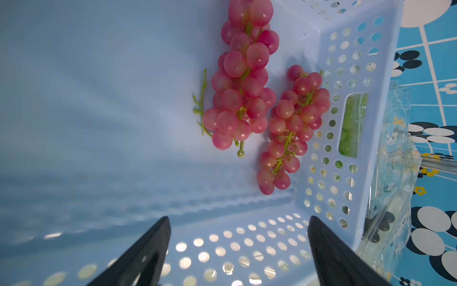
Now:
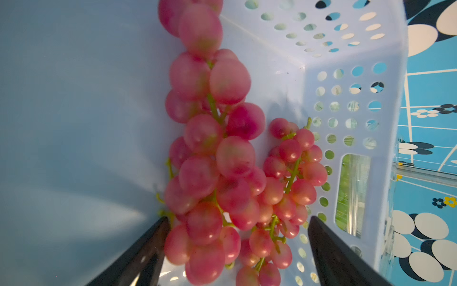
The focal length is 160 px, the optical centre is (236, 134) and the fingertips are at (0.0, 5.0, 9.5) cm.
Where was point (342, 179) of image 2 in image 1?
[346, 121]
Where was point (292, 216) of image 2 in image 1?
[301, 133]
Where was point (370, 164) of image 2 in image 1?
[368, 98]
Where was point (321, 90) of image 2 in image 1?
[332, 47]
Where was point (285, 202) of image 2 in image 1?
[295, 119]
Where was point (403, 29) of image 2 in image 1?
out of view
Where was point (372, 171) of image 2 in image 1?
[368, 103]
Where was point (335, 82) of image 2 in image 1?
[344, 39]
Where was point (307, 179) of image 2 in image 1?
[313, 107]
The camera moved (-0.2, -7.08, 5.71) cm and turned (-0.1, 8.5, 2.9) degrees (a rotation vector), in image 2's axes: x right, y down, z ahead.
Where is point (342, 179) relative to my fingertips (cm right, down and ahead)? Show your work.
Same point in image 1: (346, 121)
Lens distortion: small
Without the rotation = (346, 121) rotated by (0.1, -8.5, -2.9) degrees = (313, 117)
Parallax in y = 117 − 179 = -62 px
Pixels from centre = 117 − 134 = -17 px
Depth = (focal length × move down − pixels from centre × move ahead) / parallax = (160 × (-7.08) − (-17) × 5.71) / (-62) = (-1132.8 − (-97.07)) / (-62) = -1035.73 / (-62) = 16.7 cm
Right of the camera ≈ 11.1 cm
Down from the camera ≈ 4.4 cm
From the fingertips = (right, down, depth) − fingertips = (11.1, 4.4, 16.7) − (0.0, 5.0, 9.5) = (11.1, -0.6, 7.2) cm
If I closed now, would that point be between the fingertips? no
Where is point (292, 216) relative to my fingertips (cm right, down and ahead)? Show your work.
Same point in image 1: (301, 133)
Lens distortion: small
Without the rotation = (301, 133) rotated by (0.1, -8.5, -2.9) degrees = (275, 130)
Parallax in y = 130 − 216 = -86 px
Pixels from centre = 130 − 134 = -4 px
Depth = (focal length × move down − pixels from centre × move ahead) / parallax = (160 × (-7.08) − (-4) × 5.71) / (-86) = (-1132.8 − (-22.84)) / (-86) = -1109.96 / (-86) = 12.9 cm
Right of the camera ≈ 4.5 cm
Down from the camera ≈ 6.2 cm
From the fingertips = (right, down, depth) − fingertips = (4.5, 6.2, 12.9) − (0.0, 5.0, 9.5) = (4.5, 1.2, 3.4) cm
If I closed now, would that point be between the fingertips? no
